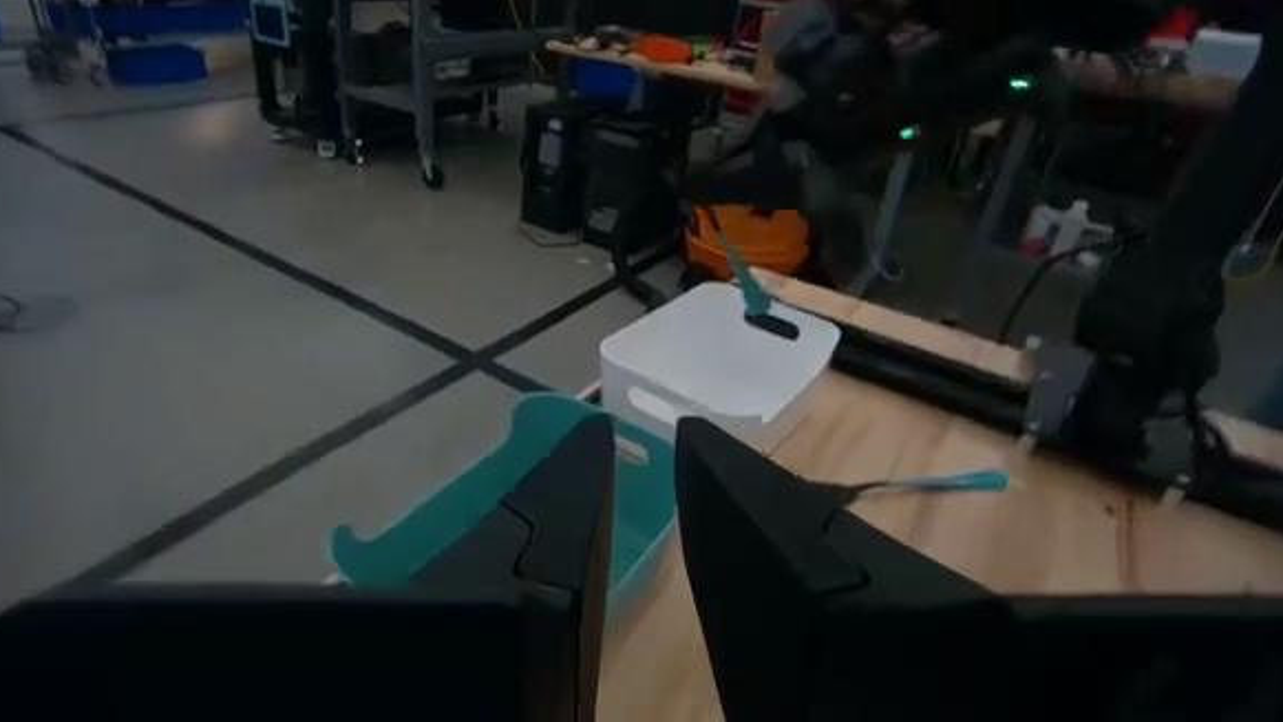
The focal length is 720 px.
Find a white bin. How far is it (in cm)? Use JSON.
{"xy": [690, 365], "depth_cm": 64.4}
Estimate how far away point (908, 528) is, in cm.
52.7
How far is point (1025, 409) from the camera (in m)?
0.647
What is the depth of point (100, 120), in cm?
425.2
